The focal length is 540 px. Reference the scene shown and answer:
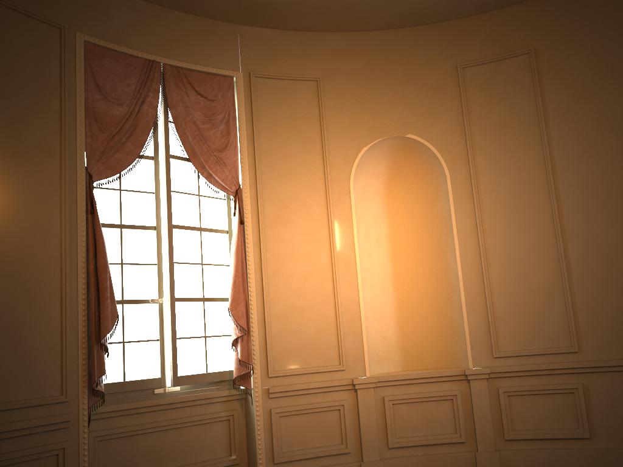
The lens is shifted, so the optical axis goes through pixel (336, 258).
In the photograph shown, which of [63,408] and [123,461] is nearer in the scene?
[63,408]

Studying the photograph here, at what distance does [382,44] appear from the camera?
5378mm

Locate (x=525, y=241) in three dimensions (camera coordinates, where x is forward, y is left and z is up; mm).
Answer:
(4874, -1712, 151)

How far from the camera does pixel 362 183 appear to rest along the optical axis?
543 centimetres

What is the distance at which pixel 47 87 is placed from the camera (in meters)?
3.96

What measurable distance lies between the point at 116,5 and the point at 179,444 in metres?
3.67

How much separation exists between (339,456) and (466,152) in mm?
3018

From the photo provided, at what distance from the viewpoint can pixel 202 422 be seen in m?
4.52

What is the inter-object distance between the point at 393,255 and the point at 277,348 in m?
1.57

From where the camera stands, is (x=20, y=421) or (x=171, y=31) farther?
(x=171, y=31)

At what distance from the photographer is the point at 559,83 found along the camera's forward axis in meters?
4.91

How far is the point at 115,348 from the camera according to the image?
4.24 m

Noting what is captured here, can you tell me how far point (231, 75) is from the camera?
4980 mm

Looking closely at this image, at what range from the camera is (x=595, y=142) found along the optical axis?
471 cm

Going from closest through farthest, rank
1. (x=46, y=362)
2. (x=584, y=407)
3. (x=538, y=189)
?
(x=46, y=362) < (x=584, y=407) < (x=538, y=189)

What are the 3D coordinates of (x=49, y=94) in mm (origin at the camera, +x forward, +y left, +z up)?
(3964, 2107, 1204)

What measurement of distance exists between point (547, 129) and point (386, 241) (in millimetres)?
1836

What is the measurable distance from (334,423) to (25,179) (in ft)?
10.1

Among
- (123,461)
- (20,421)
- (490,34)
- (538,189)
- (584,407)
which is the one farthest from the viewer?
(490,34)

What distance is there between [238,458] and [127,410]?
3.42 feet

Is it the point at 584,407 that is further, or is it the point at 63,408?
the point at 584,407

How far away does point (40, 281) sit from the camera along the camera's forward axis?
3706mm

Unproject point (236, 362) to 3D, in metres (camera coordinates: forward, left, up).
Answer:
(4.59, 0.85, -0.89)
